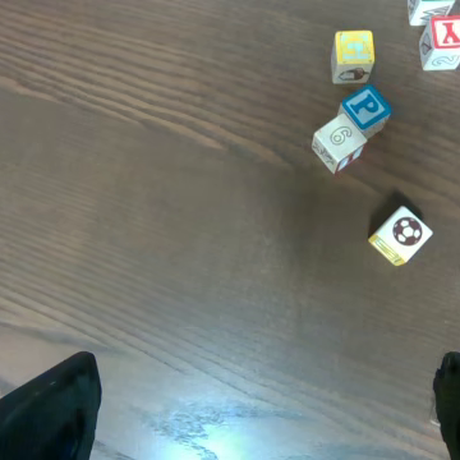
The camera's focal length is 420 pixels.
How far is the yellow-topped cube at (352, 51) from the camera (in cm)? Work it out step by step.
Actual size ≈ 4.0 cm
Edge pixels: (352, 31), (352, 82)
Size in pixels = 82 - 31 = 51 px
Distance from the camera = focal length × actual size / size in pixels = 420 × 4.0 / 51 = 32.9 cm
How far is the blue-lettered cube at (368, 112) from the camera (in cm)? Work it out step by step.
Actual size ≈ 3.5 cm
Edge pixels: (351, 95), (382, 126)
Size in pixels = √((382 - 351)² + (126 - 95)²) = 44 px
Distance from the camera = focal length × actual size / size in pixels = 420 × 3.5 / 44 = 33.4 cm
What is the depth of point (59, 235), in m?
0.345
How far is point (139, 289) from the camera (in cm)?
33.3
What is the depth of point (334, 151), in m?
0.319
